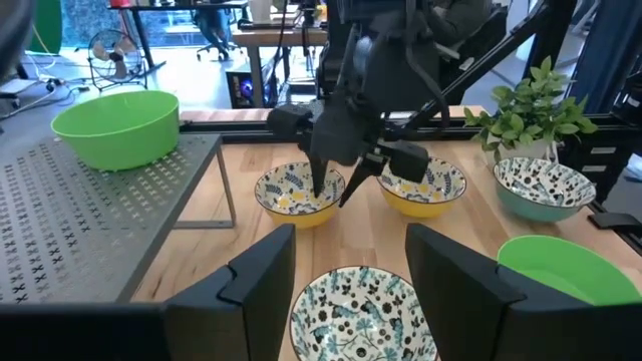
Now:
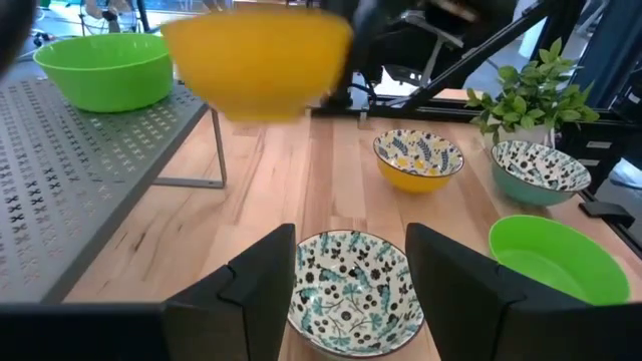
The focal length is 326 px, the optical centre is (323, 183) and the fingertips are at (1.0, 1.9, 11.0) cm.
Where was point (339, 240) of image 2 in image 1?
[349, 276]
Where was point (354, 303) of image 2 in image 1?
[368, 338]
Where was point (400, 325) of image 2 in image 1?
[415, 360]
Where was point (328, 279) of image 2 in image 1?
[341, 315]
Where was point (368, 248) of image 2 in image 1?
[378, 282]
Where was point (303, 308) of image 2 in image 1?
[318, 348]
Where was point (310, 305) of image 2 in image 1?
[325, 344]
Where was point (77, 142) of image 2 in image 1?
[94, 203]
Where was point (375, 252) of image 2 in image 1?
[385, 286]
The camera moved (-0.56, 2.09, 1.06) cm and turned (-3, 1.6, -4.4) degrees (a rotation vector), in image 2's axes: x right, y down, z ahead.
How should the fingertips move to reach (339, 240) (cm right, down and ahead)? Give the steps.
Same point in image 1: (349, 276)
Lens distortion: small
Corrected for the turn = (349, 276) rotated by (3, -1.6, 4.4) degrees = (333, 259)
Shift in y = 259 - 240 = 19 px
Pixels from centre = 259 - 183 = 76 px
Depth = (focal length · move down - pixels from centre · move ahead) / shift = (326 · 2.09 - 76 · 1.06) / 19 = (681.34 - 80.56) / 19 = 600.78 / 19 = 31.6 cm
Right of the camera = (x - centre x) · depth / focal length = (339 - 323) · 31.6 / 326 = 1.6 cm
Down from the camera = (y - centre y) · depth / focal length = (240 - 183) · 31.6 / 326 = 5.5 cm
From the fingertips = (right, down, depth) - fingertips = (1.6, 5.5, 31.6) - (1.0, 1.9, 11.0) = (0.6, 3.6, 20.6) cm
Between the fingers? no
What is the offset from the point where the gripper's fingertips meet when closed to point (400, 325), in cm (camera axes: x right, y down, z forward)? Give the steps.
Same point in image 1: (415, 360)
Lens distortion: small, but the shift is too small to rely on once the turn is undone
Depth ≈ 26.0 cm
Right of the camera = (x - centre x) · depth / focal length = (400 - 323) · 26.0 / 326 = 6.1 cm
Down from the camera = (y - centre y) · depth / focal length = (325 - 183) · 26.0 / 326 = 11.3 cm
From the fingertips = (right, down, depth) - fingertips = (6.1, 11.3, 26.0) - (1.0, 1.9, 11.0) = (5.1, 9.4, 15.0) cm
Between the fingers? no
